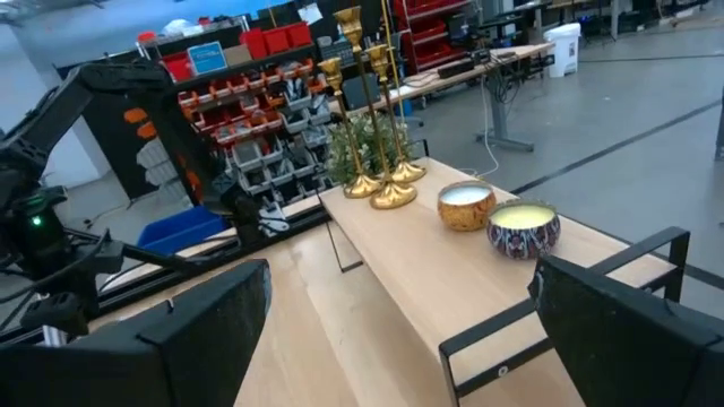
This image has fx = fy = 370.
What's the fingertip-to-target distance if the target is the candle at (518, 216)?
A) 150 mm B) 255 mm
B
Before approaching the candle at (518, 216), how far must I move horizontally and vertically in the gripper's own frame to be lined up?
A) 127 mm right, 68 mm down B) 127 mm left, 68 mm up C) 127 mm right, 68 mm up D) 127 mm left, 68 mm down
A
